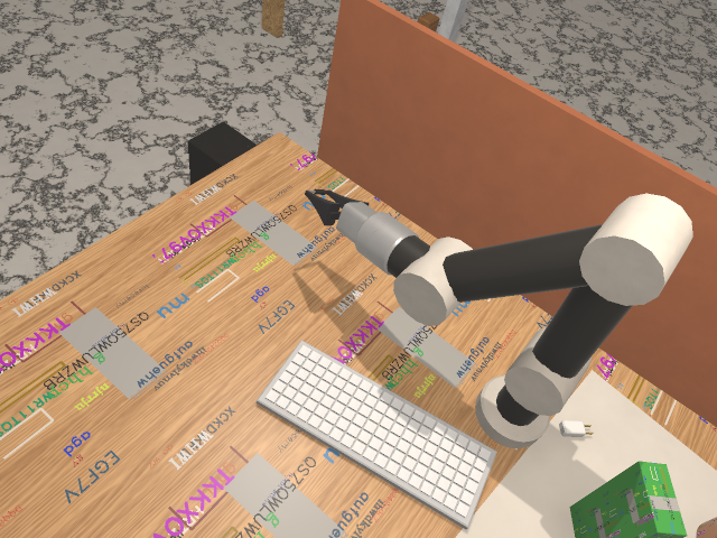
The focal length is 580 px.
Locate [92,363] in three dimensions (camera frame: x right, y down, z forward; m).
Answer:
(-0.408, 0.145, 0.888)

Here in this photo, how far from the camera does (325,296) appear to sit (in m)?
1.042

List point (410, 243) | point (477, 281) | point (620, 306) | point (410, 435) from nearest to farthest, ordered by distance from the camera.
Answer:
point (620, 306) < point (477, 281) < point (410, 243) < point (410, 435)

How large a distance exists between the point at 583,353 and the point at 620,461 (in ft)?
1.029

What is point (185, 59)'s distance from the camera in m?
2.649

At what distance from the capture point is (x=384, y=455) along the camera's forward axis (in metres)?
0.862

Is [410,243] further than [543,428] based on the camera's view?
No

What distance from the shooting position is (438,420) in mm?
913

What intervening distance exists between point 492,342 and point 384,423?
272 millimetres

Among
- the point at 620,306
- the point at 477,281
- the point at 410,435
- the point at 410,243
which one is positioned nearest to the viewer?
the point at 620,306

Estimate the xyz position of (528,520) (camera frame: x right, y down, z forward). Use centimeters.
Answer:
(25.0, 37.0, 85.3)

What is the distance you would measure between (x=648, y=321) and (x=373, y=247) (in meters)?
0.685

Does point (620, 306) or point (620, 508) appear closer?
point (620, 306)

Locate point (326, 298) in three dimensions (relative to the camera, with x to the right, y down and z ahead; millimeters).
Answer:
(-57, 53, 1040)

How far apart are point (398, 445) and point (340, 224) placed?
1.137 ft

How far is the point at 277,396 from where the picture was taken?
88.8cm

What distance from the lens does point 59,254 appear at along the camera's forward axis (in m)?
1.881

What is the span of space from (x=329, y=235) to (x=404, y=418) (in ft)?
1.308

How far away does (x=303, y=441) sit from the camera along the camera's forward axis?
870mm

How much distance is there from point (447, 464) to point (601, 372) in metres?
0.365

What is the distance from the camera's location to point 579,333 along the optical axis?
716 millimetres

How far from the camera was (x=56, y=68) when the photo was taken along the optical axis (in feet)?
8.051
